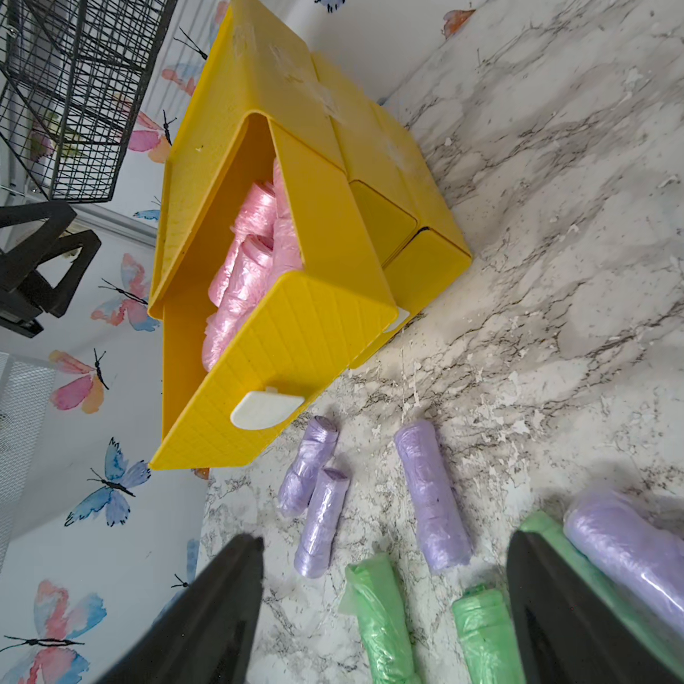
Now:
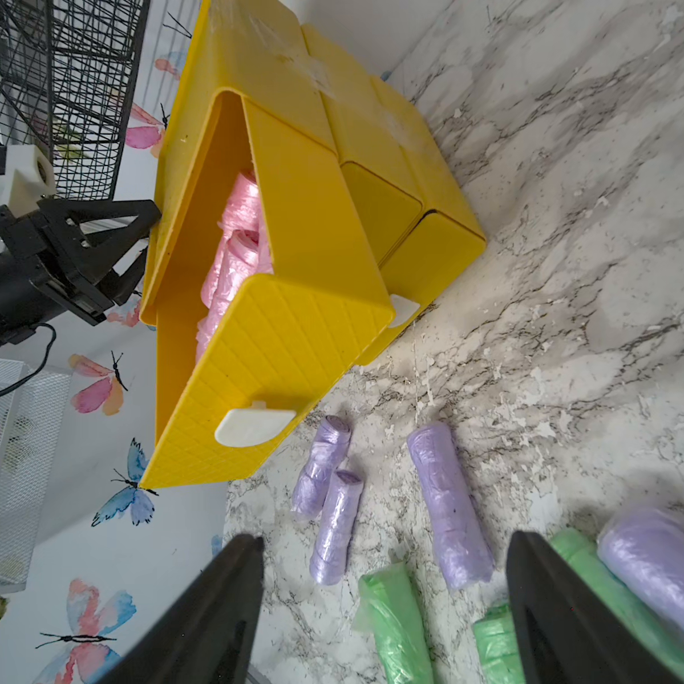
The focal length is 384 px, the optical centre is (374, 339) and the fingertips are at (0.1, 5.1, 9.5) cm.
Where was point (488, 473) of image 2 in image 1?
[468, 467]
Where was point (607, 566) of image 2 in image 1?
[572, 542]
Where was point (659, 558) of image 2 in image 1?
[614, 531]
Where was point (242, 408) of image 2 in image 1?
[259, 391]
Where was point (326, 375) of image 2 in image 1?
[333, 366]
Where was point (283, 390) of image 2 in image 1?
[294, 378]
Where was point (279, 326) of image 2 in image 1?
[302, 318]
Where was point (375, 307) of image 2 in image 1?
[382, 306]
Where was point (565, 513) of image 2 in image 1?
[536, 501]
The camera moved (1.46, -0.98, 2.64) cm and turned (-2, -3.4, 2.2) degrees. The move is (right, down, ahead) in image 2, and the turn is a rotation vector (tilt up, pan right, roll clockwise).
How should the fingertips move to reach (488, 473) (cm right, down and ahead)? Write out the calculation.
Match in image 1: (468, 467)
Lens distortion: small
Without the rotation = (468, 467) rotated by (2, 3.4, -2.2) degrees = (496, 450)
Parallax in y = 450 − 473 = -23 px
Pixels from centre = 450 − 339 = 111 px
Depth = (focal length × move down − pixels from centre × move ahead) ÷ parallax = (384 × (-0.98) − 111 × 2.64) ÷ (-23) = (-376.32 − 293.04) ÷ (-23) = -669.36 ÷ (-23) = 29.1 cm
Right of the camera ≈ 8.6 cm
Down from the camera ≈ 9.4 cm
From the fingertips = (right, down, depth) − fingertips = (8.6, 9.4, 29.1) − (0.1, 5.1, 9.5) = (8.5, 4.3, 19.6) cm
Between the fingers? no
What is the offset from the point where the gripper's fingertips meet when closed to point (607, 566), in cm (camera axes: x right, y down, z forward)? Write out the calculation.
Match in image 1: (572, 542)
Lens distortion: small
Without the rotation = (572, 542) rotated by (2, 3.4, -2.2) degrees = (606, 523)
Parallax in y = 523 − 566 = -43 px
Pixels from centre = 523 − 339 = 184 px
Depth = (focal length × move down − pixels from centre × move ahead) ÷ parallax = (384 × (-0.98) − 184 × 2.64) ÷ (-43) = (-376.32 − 485.76) ÷ (-43) = -862.08 ÷ (-43) = 20.0 cm
Right of the camera ≈ 12.2 cm
Down from the camera ≈ 11.0 cm
From the fingertips = (right, down, depth) − fingertips = (12.2, 11.0, 20.0) − (0.1, 5.1, 9.5) = (12.1, 5.9, 10.5) cm
Between the fingers? no
